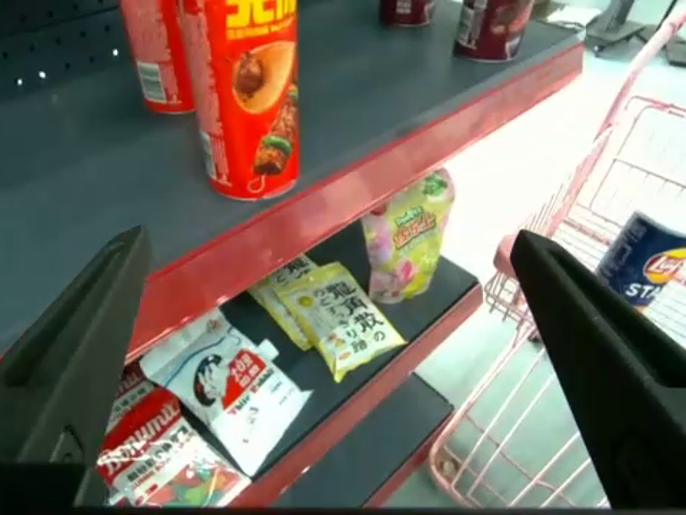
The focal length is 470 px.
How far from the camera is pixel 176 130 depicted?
0.384m

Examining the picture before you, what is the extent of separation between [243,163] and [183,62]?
0.473 feet

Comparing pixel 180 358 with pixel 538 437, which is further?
pixel 538 437

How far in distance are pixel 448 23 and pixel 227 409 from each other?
1.799ft

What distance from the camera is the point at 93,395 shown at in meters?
0.091

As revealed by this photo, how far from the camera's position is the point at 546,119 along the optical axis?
2.354 m

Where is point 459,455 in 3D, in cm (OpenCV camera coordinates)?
(26.0, 44.2, 107.2)

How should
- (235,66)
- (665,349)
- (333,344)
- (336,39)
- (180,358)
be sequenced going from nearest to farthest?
1. (665,349)
2. (235,66)
3. (336,39)
4. (180,358)
5. (333,344)

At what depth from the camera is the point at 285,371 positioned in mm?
682

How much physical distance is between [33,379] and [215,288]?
21.8 centimetres

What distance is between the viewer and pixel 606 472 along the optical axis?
0.325 ft

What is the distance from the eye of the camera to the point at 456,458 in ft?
3.427

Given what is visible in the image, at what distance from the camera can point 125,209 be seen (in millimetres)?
308

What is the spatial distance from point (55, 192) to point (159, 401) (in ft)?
1.167

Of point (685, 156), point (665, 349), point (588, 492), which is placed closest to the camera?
point (665, 349)

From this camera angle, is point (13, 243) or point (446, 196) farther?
point (446, 196)

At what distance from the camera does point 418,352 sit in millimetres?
754

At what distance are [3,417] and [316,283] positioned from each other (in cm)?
70.7

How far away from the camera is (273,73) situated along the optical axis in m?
0.265

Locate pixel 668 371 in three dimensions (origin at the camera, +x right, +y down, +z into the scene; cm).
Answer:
(6.0, 2.1, 9.3)

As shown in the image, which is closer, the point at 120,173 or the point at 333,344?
the point at 120,173

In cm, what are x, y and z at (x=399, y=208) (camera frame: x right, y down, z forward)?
(8.4, -7.2, 71.3)

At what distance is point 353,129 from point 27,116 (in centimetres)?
28.9
